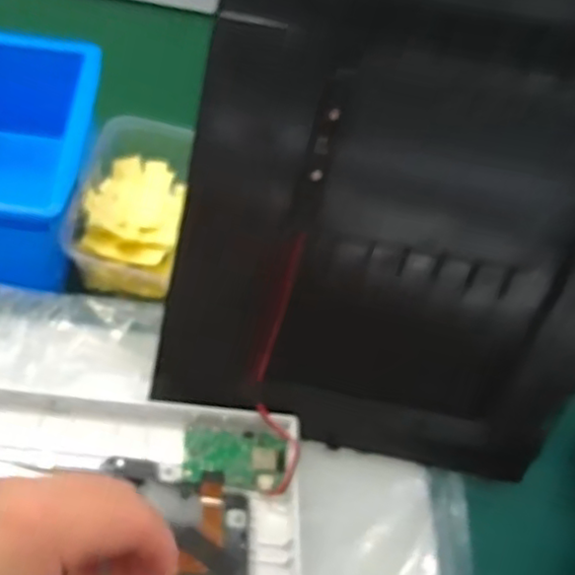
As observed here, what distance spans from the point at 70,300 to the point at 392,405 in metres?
0.219

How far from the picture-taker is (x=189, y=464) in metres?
0.378

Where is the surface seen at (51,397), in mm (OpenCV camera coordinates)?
(-147, 68, 381)

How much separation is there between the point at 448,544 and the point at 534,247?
0.176 meters

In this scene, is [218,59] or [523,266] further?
[523,266]

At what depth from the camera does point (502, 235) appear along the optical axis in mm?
376

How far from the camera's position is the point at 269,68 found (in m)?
0.331

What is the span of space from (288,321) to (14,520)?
0.232 m

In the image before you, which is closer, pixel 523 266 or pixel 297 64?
pixel 297 64

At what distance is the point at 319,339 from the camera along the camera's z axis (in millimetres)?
388

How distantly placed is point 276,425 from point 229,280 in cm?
9.6

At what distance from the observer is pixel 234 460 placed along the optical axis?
0.388 m

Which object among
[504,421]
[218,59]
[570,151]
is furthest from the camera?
[504,421]

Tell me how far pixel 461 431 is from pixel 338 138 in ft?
0.631

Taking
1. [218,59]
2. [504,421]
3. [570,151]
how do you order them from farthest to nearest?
[504,421] > [570,151] > [218,59]

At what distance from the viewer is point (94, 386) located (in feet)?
1.329

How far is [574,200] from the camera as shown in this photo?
0.372 m

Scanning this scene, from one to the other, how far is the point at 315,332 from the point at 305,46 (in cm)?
14.4

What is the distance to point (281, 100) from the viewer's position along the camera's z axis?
0.337 m

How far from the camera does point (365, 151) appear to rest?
0.352m

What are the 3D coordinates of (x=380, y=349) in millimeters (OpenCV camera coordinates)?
(51, 39, 394)

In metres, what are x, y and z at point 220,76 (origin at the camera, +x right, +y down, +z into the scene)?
(-0.035, -0.095, 0.330)

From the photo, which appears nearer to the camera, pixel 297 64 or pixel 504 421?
pixel 297 64
